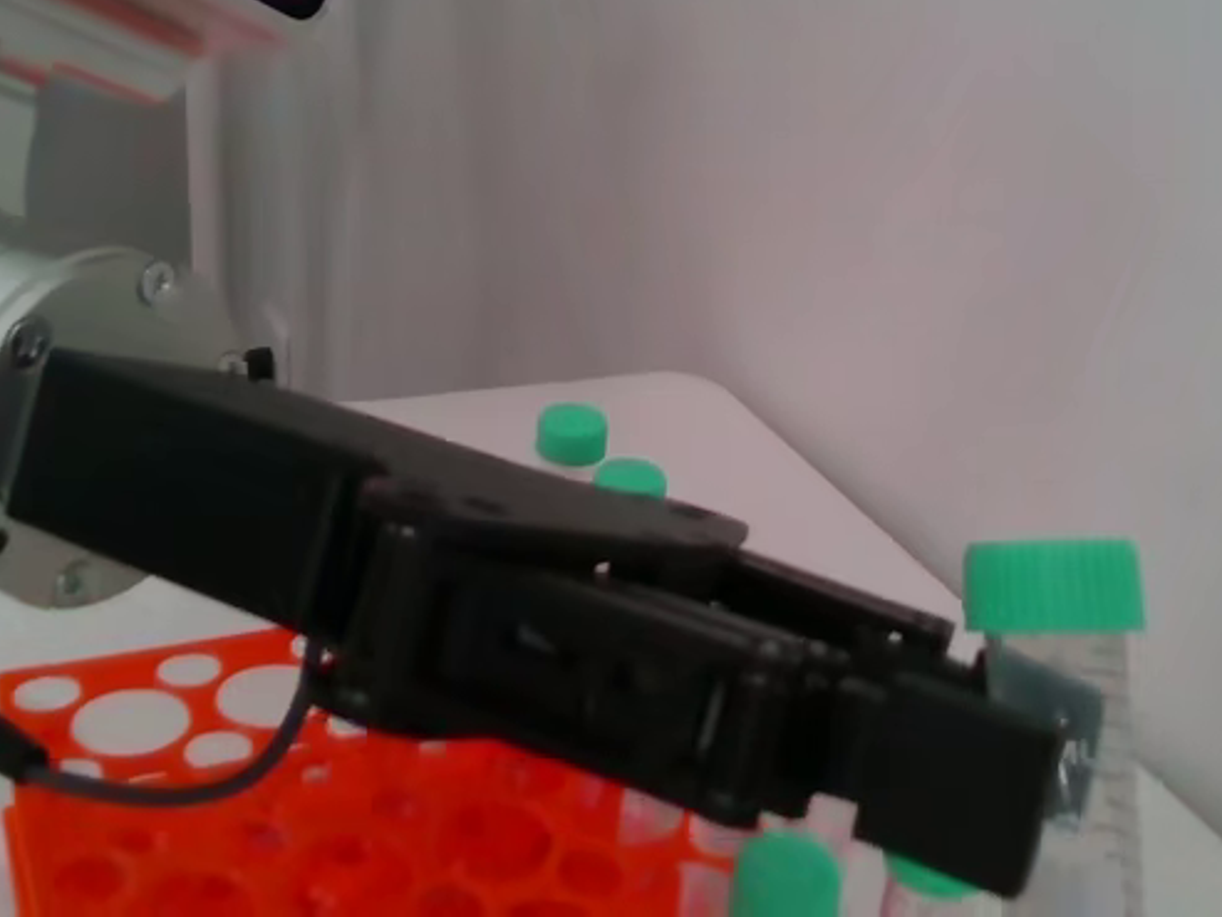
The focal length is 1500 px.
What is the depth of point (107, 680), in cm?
49.1
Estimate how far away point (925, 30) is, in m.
0.643
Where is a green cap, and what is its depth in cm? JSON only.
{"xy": [571, 432], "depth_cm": 54.7}
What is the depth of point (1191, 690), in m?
0.560
